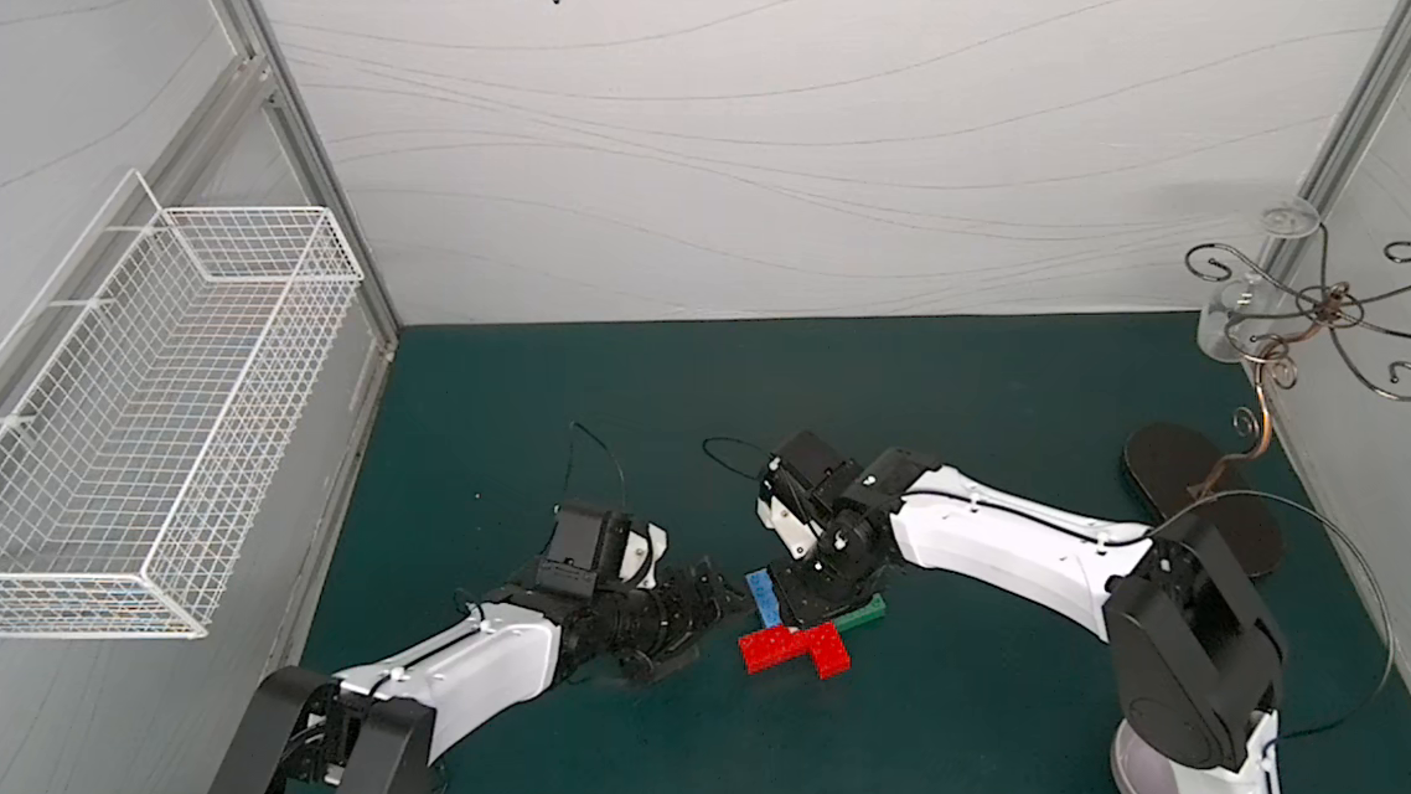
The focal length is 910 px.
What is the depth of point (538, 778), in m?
0.852
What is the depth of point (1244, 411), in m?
0.948
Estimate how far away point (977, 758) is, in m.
0.869
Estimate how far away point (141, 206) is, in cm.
77.2
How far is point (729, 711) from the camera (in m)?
0.896
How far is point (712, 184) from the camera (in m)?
1.106
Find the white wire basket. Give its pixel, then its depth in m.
(115, 454), 0.703 m
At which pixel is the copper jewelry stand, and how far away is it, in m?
(1218, 504), 1.040 m
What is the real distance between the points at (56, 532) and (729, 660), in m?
0.554
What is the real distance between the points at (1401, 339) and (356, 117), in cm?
107.3
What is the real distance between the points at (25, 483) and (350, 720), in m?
0.353
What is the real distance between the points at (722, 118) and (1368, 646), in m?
0.907
